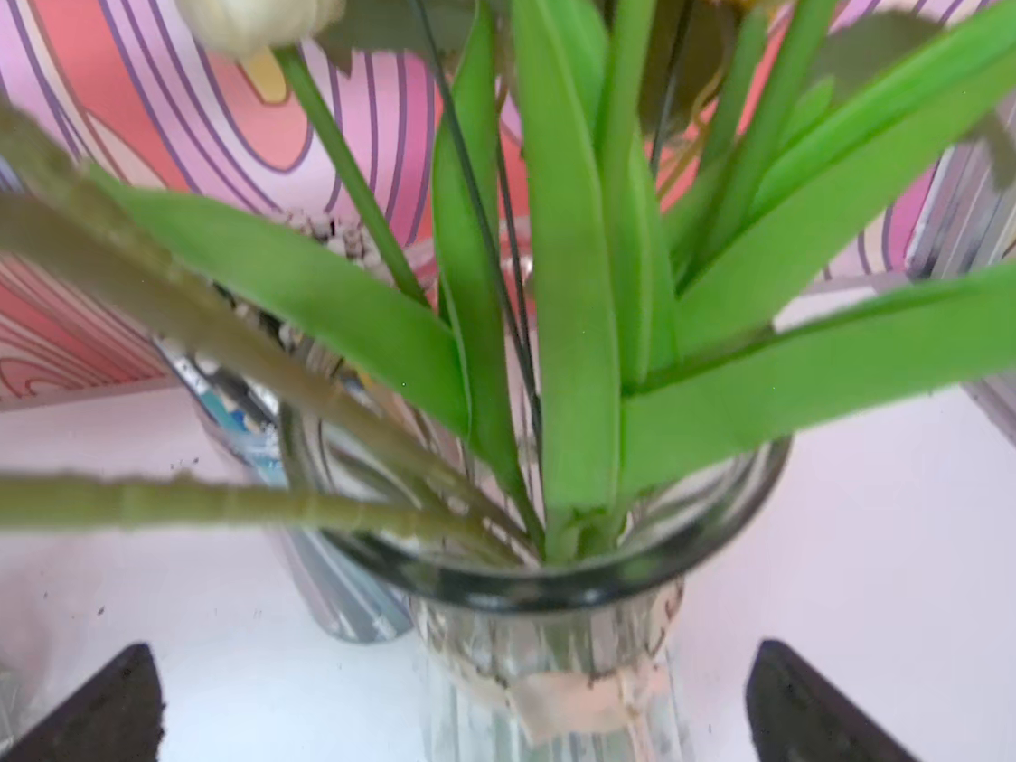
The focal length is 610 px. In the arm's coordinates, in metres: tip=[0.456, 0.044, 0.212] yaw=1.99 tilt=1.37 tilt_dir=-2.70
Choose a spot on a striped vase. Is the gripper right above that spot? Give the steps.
Striped vase: pixel (333, 594)
Where the gripper would land: below the image
Offset right in the image ≈ -0.080 m
Offset up in the image ≈ 0.107 m
Image right, in the arm's axes = (cos(yaw), sin(yaw)) = (cos(1.99), sin(1.99)) = (-0.407, 0.913)
Image up, in the arm's axes = (-sin(yaw), cos(yaw)) = (-0.913, -0.407)
Move = offset right × image right + offset up × image up = -0.080 × (-0.407, 0.913) + 0.107 × (-0.913, -0.407) = (-0.065, -0.117) m
Target = tip + move = (0.456, 0.044) + (-0.065, -0.117) = (0.391, -0.073) m
Length of the move = √((-0.065)² + (-0.117)²) = 0.134 m
Lined up (within 0.02 m)? 0.134 ≥ 0.02, so no
